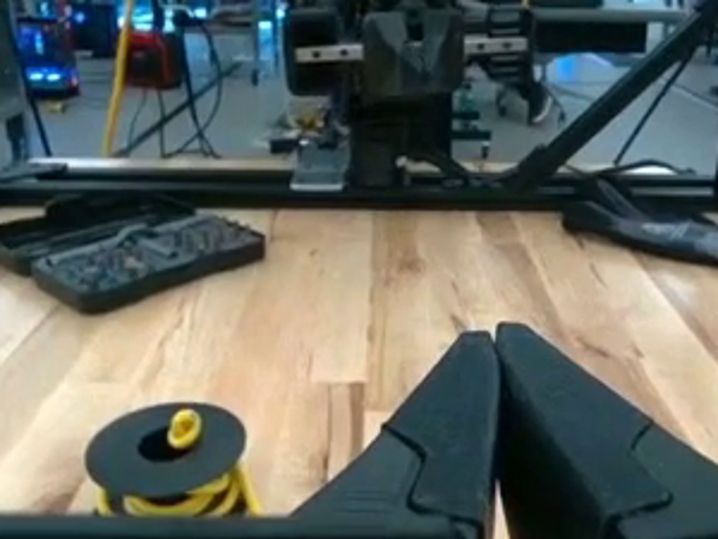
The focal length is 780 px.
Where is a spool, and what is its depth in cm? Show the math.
Location: (166, 456)
Endpoints: (87, 459), (240, 459)
Span in the image = 240 - 87 = 153 px
Actual span ≈ 6.5 cm
Distance from the camera = focal length * actual span / span in the image = 780 * 6.5 / 153 = 33.1 cm
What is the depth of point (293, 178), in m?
0.806
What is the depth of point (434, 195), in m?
0.772
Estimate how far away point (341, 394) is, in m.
0.452
